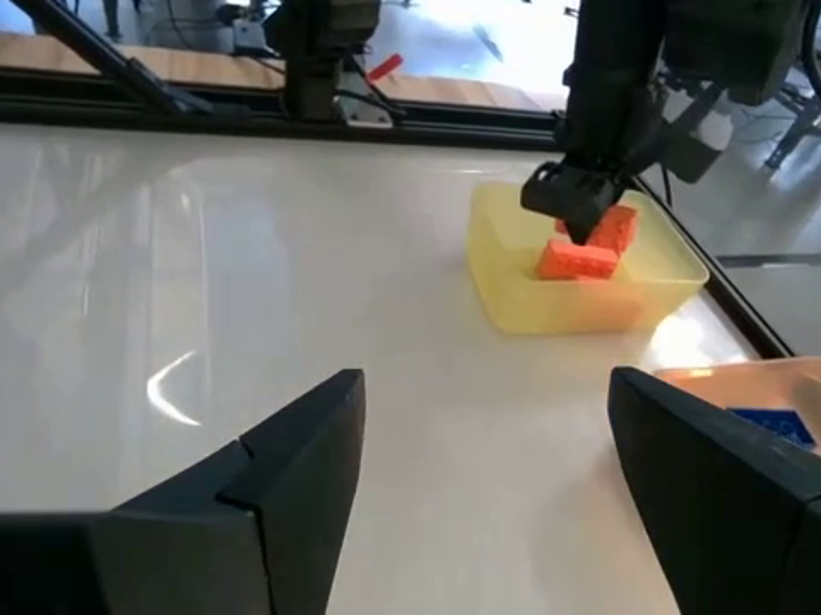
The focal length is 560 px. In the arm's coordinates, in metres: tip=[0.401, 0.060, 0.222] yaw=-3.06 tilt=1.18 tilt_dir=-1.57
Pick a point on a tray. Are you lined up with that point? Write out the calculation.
Tray: at (563, 308)
Spot straight below the gripper: below the image
Offset right in the image ≈ 0.121 m
Offset up in the image ≈ 0.250 m
Image right, in the arm's axes = (cos(yaw), sin(yaw)) = (cos(-3.06), sin(-3.06)) = (-0.997, -0.082)
Image up, in the arm's axes = (-sin(yaw), cos(yaw)) = (0.082, -0.997)
Move = offset right × image right + offset up × image up = 0.121 × (-0.997, -0.082) + 0.250 × (0.082, -0.997) = (-0.100, -0.259) m
Goal = tip + move = (0.401, 0.060) + (-0.100, -0.259) = (0.301, -0.199) m
Length of the move = √((-0.100)² + (-0.259)²) = 0.278 m
Lined up (within 0.02 m)? 0.278 ≥ 0.02, so no
